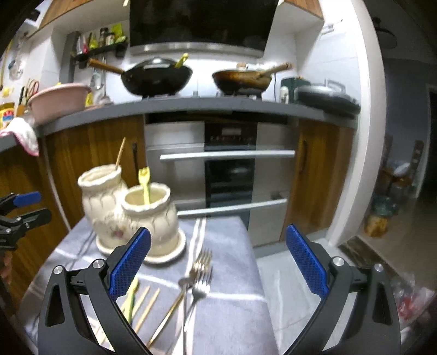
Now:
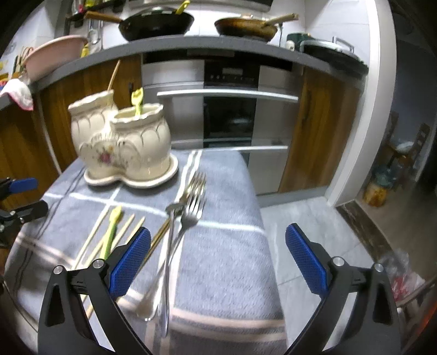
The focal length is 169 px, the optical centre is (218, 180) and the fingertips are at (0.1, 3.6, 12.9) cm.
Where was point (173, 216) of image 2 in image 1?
[186, 290]
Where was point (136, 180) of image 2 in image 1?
[149, 255]
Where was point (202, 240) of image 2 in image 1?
[212, 309]
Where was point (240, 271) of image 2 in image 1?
[244, 332]
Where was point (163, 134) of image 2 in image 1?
[172, 218]
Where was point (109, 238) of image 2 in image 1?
[130, 307]
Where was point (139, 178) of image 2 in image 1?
[151, 253]
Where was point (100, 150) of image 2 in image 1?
[114, 228]
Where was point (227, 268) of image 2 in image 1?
[234, 330]
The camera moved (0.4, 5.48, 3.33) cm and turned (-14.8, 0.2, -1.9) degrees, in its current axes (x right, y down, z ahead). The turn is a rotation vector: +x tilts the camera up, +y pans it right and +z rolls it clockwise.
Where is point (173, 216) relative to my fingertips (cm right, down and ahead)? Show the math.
Same point in image 1: (186, 290)
Lens distortion: too large to triangulate
Estimated depth ≈ 20.7 cm
Right of the camera ≈ -5.8 cm
Down from the camera ≈ 4.6 cm
Offset = (right, down, depth) − fingertips = (-5.8, 4.6, 20.7) − (0.1, 3.6, 12.9) = (-5.9, 1.0, 7.8) cm
Between the fingers? no
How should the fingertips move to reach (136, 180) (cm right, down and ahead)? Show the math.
Same point in image 1: (149, 255)
Lens distortion: too large to triangulate
Estimated depth ≈ 23.2 cm
Right of the camera ≈ -12.3 cm
Down from the camera ≈ 0.1 cm
Offset = (right, down, depth) − fingertips = (-12.3, 0.1, 23.2) − (0.1, 3.6, 12.9) = (-12.4, -3.5, 10.3) cm
Between the fingers? no
